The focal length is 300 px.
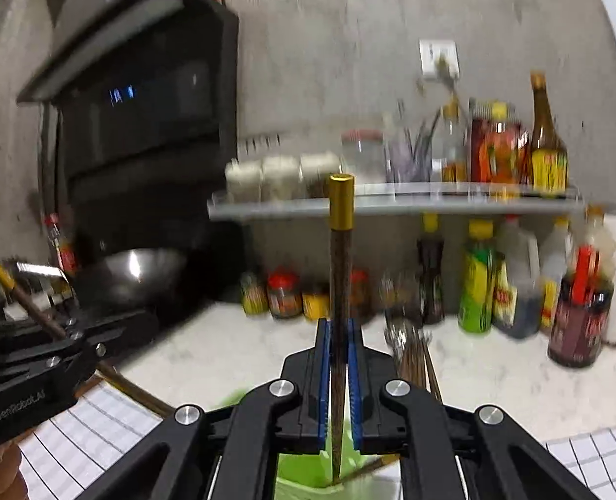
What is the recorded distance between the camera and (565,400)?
11.85 inches

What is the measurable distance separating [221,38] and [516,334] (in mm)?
994

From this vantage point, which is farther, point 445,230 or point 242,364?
point 445,230

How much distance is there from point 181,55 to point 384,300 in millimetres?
844

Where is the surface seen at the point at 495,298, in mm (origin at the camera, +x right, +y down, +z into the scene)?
(407, 106, 566)

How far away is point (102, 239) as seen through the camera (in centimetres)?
97.4

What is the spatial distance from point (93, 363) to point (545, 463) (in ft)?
0.54

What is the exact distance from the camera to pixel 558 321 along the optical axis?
40.1 cm

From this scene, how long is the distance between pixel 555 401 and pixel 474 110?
0.57m

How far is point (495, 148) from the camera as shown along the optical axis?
475 millimetres

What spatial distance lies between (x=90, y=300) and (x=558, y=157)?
3.598 feet

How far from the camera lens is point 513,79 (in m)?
0.50

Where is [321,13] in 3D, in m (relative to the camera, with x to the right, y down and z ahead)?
(0.017, -0.605, 0.602)

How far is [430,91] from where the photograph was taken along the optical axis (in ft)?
1.90

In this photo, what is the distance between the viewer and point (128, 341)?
0.422ft

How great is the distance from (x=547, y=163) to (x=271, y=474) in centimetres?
62.7

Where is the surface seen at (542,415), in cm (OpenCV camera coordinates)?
(33.7, 24.6, 29.6)

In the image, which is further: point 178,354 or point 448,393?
point 178,354

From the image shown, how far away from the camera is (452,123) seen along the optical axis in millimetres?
523

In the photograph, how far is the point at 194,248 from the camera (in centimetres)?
84.1

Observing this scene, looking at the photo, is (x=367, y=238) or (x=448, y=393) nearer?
(x=448, y=393)
